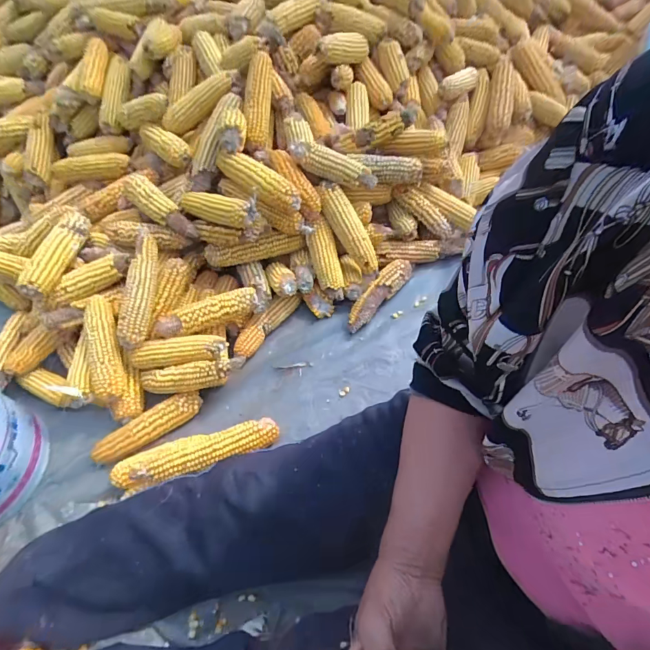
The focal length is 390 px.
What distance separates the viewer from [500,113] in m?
0.863

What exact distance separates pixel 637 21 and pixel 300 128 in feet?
4.138

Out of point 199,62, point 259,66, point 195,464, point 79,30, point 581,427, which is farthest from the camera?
point 79,30

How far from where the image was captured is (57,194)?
85.0 cm

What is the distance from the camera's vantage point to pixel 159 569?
486 millimetres

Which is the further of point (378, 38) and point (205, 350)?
point (378, 38)

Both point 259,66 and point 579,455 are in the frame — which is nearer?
point 579,455

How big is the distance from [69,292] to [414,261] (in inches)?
25.60

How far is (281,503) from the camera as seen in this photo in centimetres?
45.7

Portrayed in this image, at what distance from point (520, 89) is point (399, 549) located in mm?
1015

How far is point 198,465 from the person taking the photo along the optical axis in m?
0.584

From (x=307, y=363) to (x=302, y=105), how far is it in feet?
1.642

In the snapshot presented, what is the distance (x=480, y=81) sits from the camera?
3.075ft

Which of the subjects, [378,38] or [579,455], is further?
[378,38]

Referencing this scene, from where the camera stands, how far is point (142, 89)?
2.664ft

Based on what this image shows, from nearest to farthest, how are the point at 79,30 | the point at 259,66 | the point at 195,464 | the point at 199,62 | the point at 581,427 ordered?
the point at 581,427 → the point at 195,464 → the point at 259,66 → the point at 199,62 → the point at 79,30

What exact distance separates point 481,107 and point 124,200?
825 mm

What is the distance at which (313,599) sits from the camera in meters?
0.531

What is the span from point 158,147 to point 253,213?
262 millimetres

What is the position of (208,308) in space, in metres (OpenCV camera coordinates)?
(-0.198, -0.027, 0.671)

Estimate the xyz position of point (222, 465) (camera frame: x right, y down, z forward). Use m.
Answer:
(-0.135, 0.186, 0.517)

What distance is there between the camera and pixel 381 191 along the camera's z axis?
0.776m

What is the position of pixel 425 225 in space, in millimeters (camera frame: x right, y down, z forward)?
(208, -204, 800)
